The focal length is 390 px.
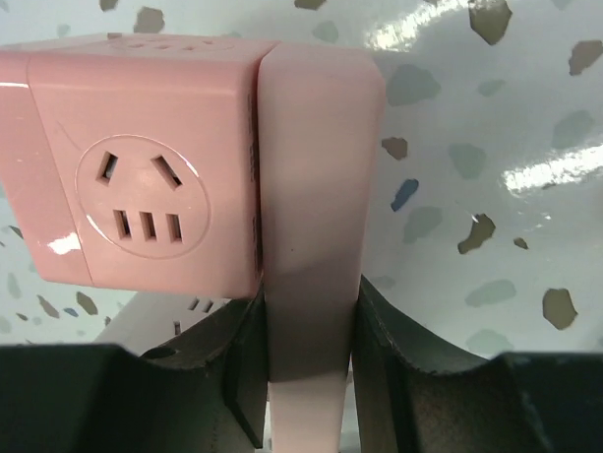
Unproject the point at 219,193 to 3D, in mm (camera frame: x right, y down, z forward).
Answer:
(-18, -7, 84)

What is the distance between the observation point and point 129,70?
75 mm

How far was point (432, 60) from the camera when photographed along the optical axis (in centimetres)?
13.8

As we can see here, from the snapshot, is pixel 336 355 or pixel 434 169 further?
pixel 434 169

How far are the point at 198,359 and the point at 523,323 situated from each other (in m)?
0.15

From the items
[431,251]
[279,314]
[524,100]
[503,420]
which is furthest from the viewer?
[431,251]

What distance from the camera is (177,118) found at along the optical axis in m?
0.08

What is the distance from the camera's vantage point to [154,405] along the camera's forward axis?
48 mm

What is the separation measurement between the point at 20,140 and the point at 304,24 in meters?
0.11

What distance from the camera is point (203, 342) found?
8.2 cm

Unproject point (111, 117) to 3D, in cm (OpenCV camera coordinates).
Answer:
(-3.8, -2.1, 7.8)

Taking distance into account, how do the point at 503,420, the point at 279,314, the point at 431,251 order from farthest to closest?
the point at 431,251
the point at 279,314
the point at 503,420

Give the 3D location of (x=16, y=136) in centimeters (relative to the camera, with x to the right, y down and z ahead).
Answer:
(-5.9, -1.9, 8.2)

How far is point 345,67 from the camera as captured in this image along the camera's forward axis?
77 mm

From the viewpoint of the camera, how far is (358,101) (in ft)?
0.25

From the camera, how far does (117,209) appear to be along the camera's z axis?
0.09m

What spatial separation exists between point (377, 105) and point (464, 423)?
0.191 ft

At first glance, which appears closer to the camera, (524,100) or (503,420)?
(503,420)

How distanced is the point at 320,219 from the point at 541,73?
0.10 metres

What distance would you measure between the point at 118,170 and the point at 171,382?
53 mm

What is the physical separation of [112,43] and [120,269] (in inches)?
2.18

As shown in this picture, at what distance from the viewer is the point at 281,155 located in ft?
0.27

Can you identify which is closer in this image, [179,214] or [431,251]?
[179,214]
